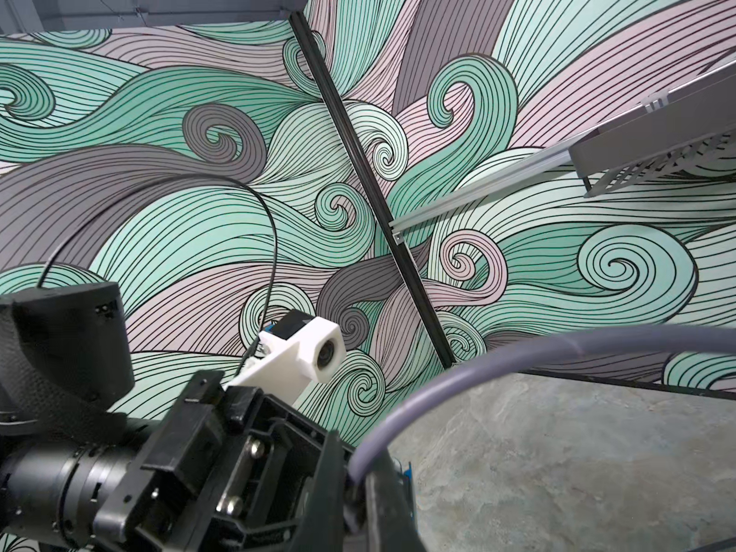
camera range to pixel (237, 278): 0.599m
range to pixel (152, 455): 0.106m
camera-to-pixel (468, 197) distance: 0.616m
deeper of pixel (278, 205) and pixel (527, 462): Pixel (278, 205)
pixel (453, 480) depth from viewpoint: 0.525m
